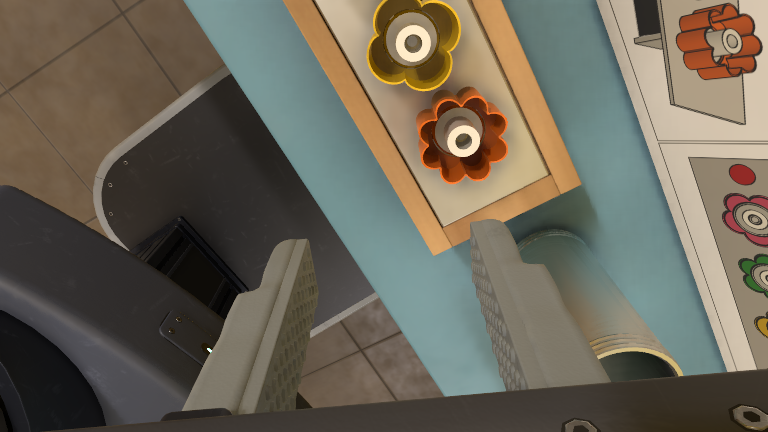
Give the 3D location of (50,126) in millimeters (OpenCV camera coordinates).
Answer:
(-691, -185, 1100)

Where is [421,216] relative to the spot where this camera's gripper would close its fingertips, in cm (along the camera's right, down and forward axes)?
(1.5, -1.3, 8.5)

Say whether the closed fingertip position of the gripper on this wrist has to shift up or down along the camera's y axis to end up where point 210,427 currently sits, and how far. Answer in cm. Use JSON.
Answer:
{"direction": "down", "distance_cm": 1.7}

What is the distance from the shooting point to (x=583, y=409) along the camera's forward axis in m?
0.070

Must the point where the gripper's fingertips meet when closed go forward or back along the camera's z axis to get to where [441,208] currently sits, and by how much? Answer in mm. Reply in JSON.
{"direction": "forward", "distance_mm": 83}

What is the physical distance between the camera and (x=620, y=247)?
313mm

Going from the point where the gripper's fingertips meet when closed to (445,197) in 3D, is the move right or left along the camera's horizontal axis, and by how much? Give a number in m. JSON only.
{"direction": "right", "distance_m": 0.026}

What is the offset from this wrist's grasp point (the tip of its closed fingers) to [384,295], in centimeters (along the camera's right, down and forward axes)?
(-0.2, 3.6, 16.3)

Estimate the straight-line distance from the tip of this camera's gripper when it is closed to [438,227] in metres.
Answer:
0.091

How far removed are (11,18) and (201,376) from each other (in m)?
1.207

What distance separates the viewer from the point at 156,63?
1049 millimetres

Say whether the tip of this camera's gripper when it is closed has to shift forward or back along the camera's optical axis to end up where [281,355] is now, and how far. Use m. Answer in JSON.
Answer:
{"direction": "back", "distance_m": 0.048}

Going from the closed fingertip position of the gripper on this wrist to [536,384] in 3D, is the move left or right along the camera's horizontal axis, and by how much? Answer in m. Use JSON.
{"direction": "right", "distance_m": 0.024}

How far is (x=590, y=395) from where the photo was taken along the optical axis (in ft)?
0.235

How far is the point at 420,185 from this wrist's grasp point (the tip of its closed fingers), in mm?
85

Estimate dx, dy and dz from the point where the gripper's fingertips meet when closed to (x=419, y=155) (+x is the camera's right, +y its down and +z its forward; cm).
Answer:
(1.3, -4.0, 7.3)

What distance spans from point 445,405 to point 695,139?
0.787ft

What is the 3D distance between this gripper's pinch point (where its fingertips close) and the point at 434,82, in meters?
0.083

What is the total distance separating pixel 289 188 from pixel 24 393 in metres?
0.636

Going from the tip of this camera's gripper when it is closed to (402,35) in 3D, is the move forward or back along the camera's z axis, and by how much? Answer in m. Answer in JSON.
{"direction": "forward", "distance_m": 0.034}
